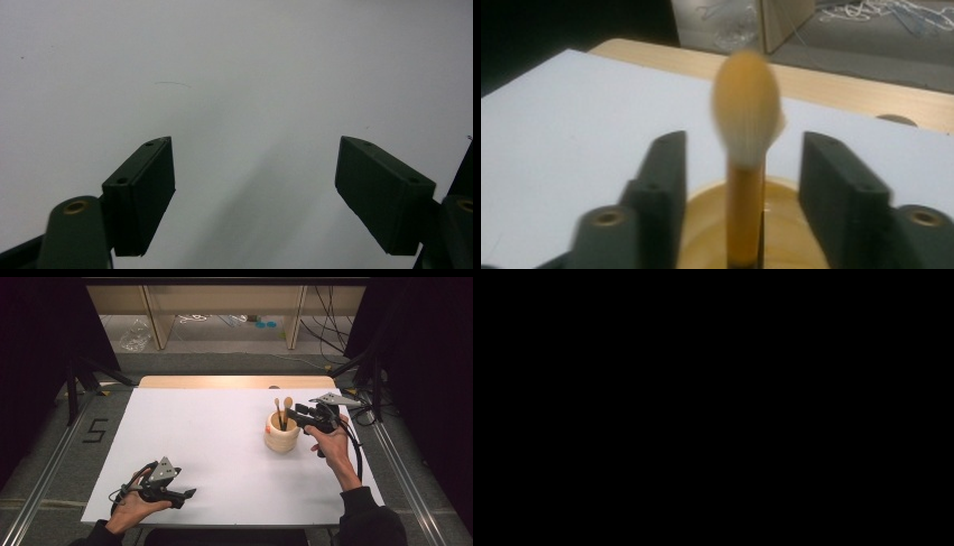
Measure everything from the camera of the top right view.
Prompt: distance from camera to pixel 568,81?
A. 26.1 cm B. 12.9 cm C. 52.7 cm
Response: C

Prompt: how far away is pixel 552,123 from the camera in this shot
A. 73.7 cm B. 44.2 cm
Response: B

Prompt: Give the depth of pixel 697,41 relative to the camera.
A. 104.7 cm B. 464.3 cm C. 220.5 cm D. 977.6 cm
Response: C

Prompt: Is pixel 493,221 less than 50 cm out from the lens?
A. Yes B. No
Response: A

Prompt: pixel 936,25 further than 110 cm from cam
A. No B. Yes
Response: B

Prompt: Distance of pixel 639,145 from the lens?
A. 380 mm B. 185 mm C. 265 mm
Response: A

